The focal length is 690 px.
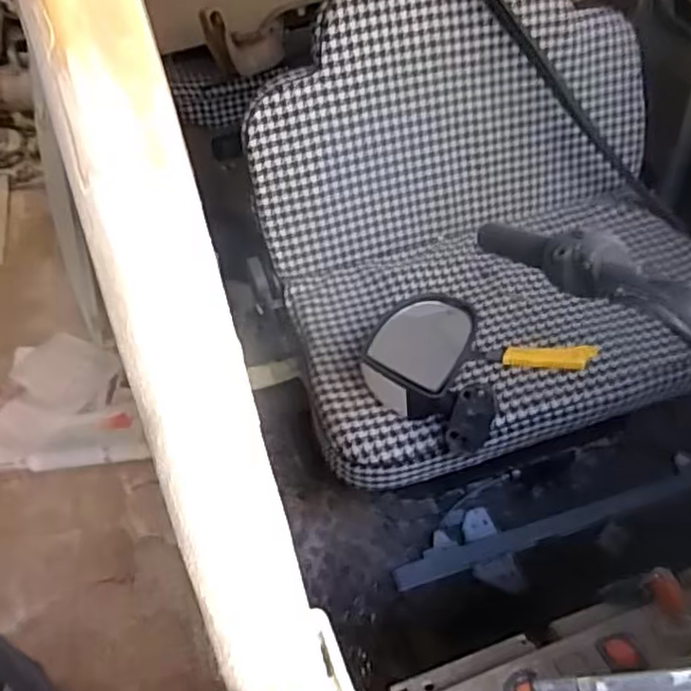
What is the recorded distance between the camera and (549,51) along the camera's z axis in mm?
1090

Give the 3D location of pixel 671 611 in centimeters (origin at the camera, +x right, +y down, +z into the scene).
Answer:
(24.2, 19.7, 51.5)

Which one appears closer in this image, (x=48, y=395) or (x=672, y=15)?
(x=672, y=15)

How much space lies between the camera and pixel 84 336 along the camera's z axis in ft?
6.131

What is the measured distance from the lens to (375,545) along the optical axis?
1.159 m

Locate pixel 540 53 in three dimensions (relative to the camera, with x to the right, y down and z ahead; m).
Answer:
(0.299, -0.450, 1.081)

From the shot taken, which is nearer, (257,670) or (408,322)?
(257,670)

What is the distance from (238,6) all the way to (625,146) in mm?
849

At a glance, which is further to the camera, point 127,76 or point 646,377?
point 646,377

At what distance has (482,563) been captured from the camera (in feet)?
3.598

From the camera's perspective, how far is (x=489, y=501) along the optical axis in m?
1.192

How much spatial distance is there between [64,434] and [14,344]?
38.1 cm

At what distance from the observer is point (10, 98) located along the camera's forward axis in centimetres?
254.7

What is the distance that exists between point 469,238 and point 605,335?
28.9 centimetres

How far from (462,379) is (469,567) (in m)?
0.327

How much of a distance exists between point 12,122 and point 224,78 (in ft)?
5.074

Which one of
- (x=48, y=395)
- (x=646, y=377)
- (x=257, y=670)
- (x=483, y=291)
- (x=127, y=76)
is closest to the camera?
(x=127, y=76)

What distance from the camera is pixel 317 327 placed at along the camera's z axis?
1066 mm

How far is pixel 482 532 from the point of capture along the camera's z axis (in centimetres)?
114.9

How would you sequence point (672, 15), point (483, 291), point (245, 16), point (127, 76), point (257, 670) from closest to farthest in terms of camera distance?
point (127, 76)
point (257, 670)
point (483, 291)
point (672, 15)
point (245, 16)

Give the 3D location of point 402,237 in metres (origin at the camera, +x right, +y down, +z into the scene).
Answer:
(0.095, -0.181, 1.161)

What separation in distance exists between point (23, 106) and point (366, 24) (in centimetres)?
206.2

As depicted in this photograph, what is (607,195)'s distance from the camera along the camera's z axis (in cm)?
123.4
